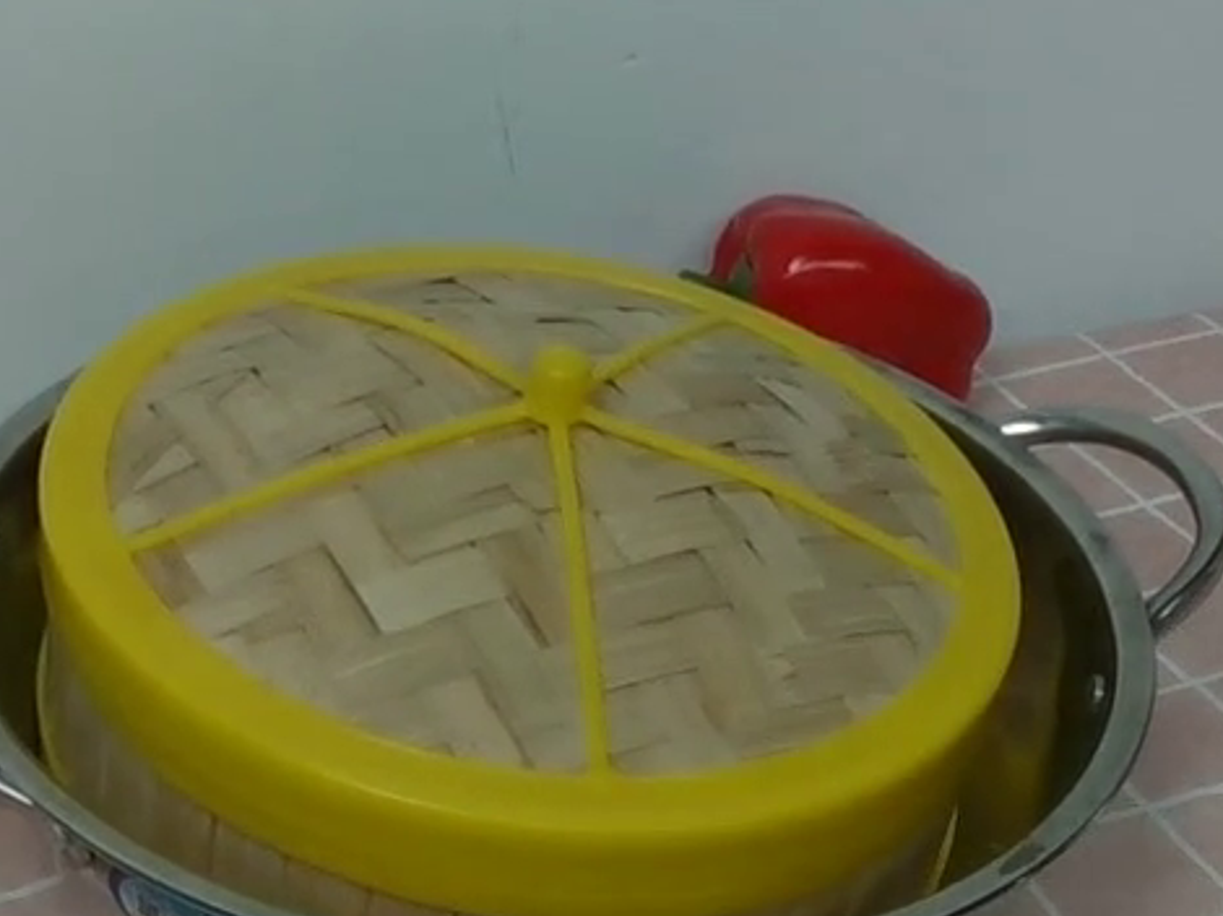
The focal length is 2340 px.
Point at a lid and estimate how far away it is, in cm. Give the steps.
Location: (607, 722)
Opposite edges: (45, 517), (1008, 655)
Size in pixels = sqrt((1008 - 45)**2 + (655 - 517)**2) = 973 px
Real size ~ 20.4 cm
Depth = focal length * real size / size in pixels = 2340 * 20.4 / 973 = 49.1 cm
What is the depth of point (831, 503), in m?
0.512
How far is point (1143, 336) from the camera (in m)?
0.811
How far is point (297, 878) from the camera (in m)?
0.457
